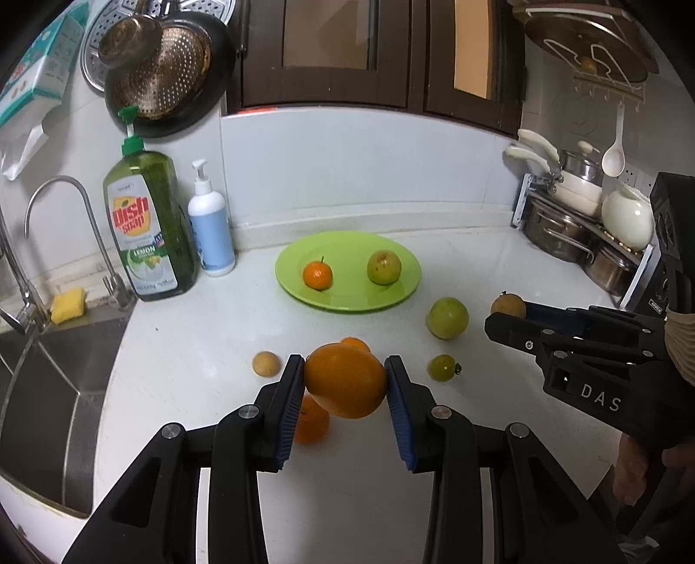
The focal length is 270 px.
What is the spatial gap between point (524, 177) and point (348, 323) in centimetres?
62.5

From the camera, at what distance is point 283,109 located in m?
0.354

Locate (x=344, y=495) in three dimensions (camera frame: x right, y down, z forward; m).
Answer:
(0.000, 0.159, 0.168)

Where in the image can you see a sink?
[39,390]

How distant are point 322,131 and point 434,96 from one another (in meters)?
0.295

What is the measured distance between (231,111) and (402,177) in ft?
1.172

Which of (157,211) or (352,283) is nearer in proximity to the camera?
(157,211)

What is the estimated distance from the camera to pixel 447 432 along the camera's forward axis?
0.065 meters

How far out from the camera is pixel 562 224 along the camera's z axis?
1.523ft

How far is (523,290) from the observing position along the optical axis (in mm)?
397

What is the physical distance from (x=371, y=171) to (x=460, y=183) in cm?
23.0

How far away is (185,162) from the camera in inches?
13.59

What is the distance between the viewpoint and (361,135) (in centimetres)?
41.6

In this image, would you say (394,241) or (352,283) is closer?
(352,283)

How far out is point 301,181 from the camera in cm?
44.1

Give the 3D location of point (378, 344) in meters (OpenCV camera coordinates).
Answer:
(0.039, 0.057, 0.301)

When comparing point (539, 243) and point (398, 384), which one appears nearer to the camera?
point (398, 384)

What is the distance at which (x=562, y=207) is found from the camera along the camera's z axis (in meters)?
0.460
